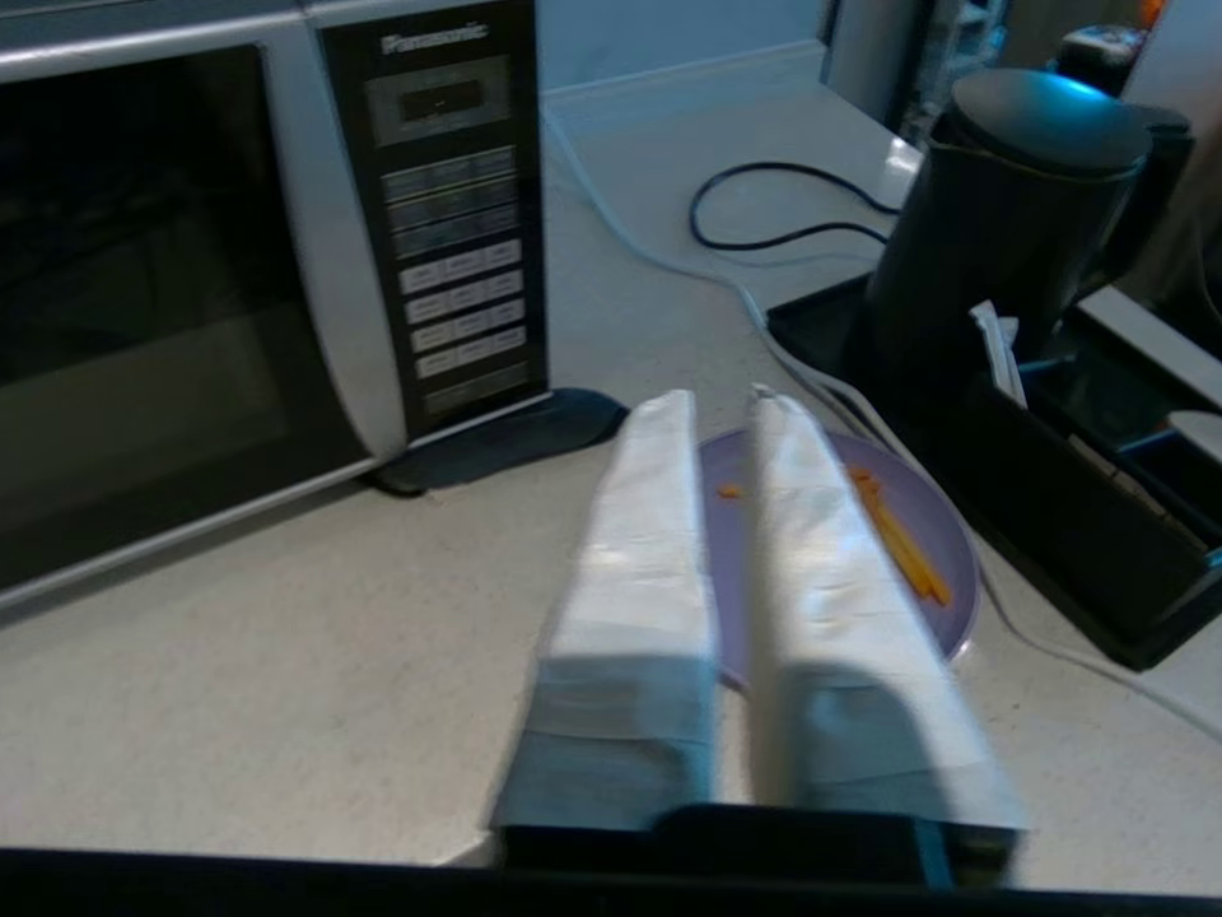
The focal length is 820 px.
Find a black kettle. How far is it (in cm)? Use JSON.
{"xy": [1054, 161], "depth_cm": 44.2}
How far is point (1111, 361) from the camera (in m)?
0.559
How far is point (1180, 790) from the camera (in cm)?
42.9
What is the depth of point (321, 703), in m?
0.429
